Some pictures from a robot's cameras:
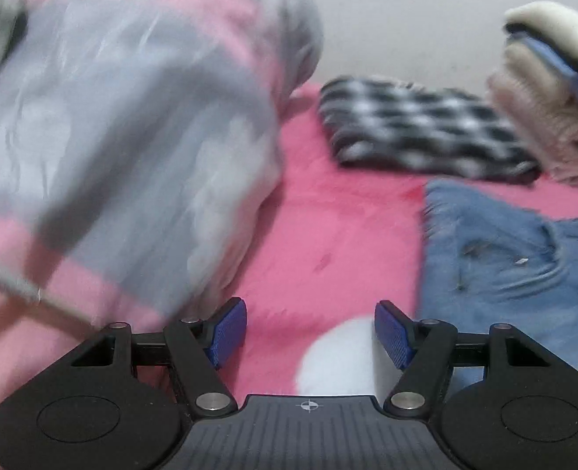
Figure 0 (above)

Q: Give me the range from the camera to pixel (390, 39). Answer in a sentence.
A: The range from the camera to pixel (390, 39) is 0.880 meters.
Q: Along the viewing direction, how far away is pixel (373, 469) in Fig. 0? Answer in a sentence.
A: Relative to the camera, pixel (373, 469) in Fig. 0 sits at a depth of 0.042 meters.
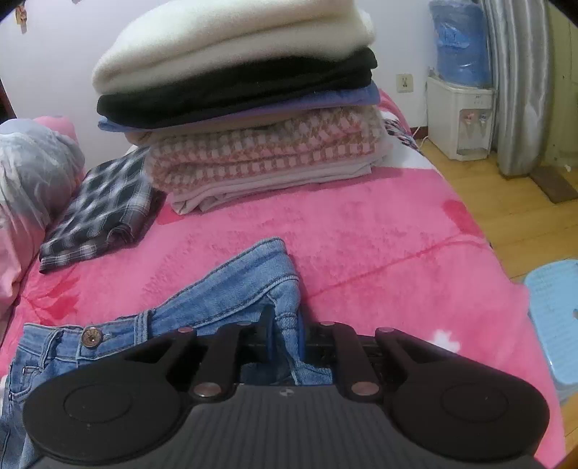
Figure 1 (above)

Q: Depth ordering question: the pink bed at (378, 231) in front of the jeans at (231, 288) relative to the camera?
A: no
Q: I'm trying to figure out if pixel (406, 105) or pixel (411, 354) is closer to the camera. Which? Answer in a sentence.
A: In the depth comparison of pixel (406, 105) and pixel (411, 354), the closer one is pixel (411, 354).
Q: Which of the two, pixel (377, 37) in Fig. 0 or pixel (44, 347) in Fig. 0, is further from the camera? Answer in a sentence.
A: Between pixel (377, 37) in Fig. 0 and pixel (44, 347) in Fig. 0, the greater distance from the camera belongs to pixel (377, 37) in Fig. 0.
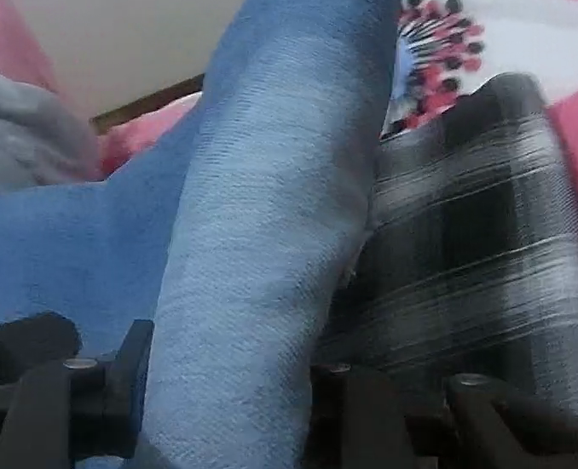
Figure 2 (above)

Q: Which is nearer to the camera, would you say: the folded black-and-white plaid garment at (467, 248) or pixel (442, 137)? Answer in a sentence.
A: In the depth comparison of the folded black-and-white plaid garment at (467, 248) and pixel (442, 137), the closer one is the folded black-and-white plaid garment at (467, 248).
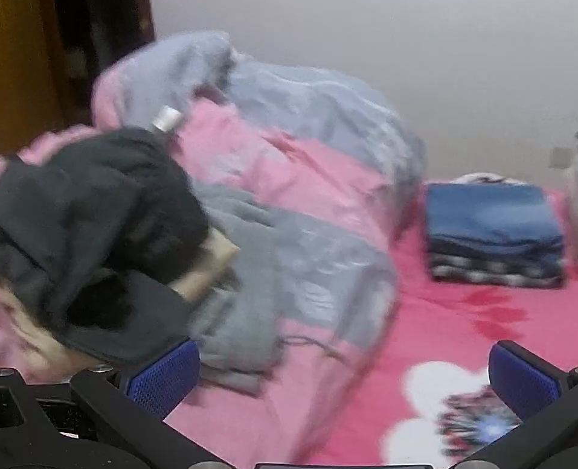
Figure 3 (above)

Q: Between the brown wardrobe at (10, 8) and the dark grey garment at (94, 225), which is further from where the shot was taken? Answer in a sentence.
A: Depth comparison of the dark grey garment at (94, 225) and the brown wardrobe at (10, 8): the farther is the brown wardrobe.
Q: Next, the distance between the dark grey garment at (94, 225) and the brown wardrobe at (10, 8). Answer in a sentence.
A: The distance separating the dark grey garment at (94, 225) and the brown wardrobe at (10, 8) is roughly 2.108 meters.
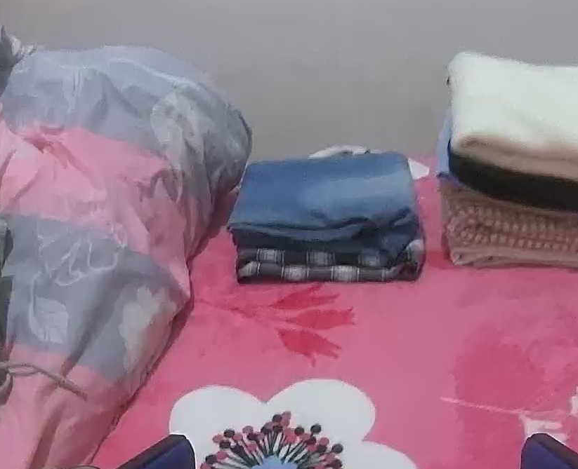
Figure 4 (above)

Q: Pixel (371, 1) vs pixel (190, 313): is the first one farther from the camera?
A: yes
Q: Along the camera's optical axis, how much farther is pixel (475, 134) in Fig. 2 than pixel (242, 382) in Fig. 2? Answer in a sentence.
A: From the camera, pixel (475, 134) in Fig. 2 is more distant than pixel (242, 382) in Fig. 2 by 0.138 meters.
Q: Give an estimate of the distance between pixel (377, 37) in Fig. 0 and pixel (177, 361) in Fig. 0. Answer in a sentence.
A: The segment joining pixel (377, 37) in Fig. 0 and pixel (177, 361) in Fig. 0 has a length of 1.085 meters.
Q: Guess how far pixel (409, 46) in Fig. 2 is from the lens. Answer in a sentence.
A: Seen from the camera, pixel (409, 46) in Fig. 2 lies at a depth of 0.324 meters.
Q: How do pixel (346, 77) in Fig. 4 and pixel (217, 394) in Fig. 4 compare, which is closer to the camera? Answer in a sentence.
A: When pixel (346, 77) in Fig. 4 and pixel (217, 394) in Fig. 4 are compared by distance to the camera, the closer is pixel (217, 394) in Fig. 4.
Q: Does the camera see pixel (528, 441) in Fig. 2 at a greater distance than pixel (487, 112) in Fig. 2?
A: no
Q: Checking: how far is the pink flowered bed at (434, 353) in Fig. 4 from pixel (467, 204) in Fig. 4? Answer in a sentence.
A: The estimated distance from pixel (467, 204) in Fig. 4 to the pink flowered bed at (434, 353) in Fig. 4 is 0.189 meters.
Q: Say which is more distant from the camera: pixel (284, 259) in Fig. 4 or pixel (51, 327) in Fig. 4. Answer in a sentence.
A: Of pixel (284, 259) in Fig. 4 and pixel (51, 327) in Fig. 4, the camera is farther from pixel (284, 259) in Fig. 4.
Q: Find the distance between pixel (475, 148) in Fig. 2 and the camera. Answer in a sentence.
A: Pixel (475, 148) in Fig. 2 sits 0.221 meters from the camera.
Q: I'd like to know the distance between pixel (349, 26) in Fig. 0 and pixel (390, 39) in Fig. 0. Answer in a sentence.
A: The segment joining pixel (349, 26) in Fig. 0 and pixel (390, 39) in Fig. 0 has a length of 0.137 meters.
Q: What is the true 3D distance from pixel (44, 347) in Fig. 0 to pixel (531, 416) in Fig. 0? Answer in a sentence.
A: Pixel (531, 416) in Fig. 0 lies at a distance from pixel (44, 347) in Fig. 0 of about 0.143 meters.
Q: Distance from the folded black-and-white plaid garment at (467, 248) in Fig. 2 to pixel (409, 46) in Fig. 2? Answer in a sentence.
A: The segment joining pixel (409, 46) in Fig. 2 and the folded black-and-white plaid garment at (467, 248) in Fig. 2 has a length of 0.161 meters.
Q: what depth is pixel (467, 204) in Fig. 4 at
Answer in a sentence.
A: The estimated depth of pixel (467, 204) in Fig. 4 from the camera is 0.585 meters.
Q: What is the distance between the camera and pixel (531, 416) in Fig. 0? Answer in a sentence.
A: The distance between the lens and pixel (531, 416) in Fig. 0 is 0.044 meters.
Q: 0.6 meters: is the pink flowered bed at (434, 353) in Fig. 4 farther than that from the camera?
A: no
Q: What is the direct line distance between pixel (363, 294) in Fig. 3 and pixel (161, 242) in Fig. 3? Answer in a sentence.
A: A straight line from pixel (363, 294) in Fig. 3 to pixel (161, 242) in Fig. 3 would be 0.253 meters long.
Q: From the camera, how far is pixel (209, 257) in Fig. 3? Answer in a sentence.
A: Seen from the camera, pixel (209, 257) in Fig. 3 lies at a depth of 0.437 meters.
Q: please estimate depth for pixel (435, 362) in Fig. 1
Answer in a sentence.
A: Pixel (435, 362) in Fig. 1 appears at a camera distance of 0.060 meters.
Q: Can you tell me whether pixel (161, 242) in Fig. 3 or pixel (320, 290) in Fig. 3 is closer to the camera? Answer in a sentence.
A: Of pixel (161, 242) in Fig. 3 and pixel (320, 290) in Fig. 3, the lower depth value goes to pixel (161, 242) in Fig. 3.
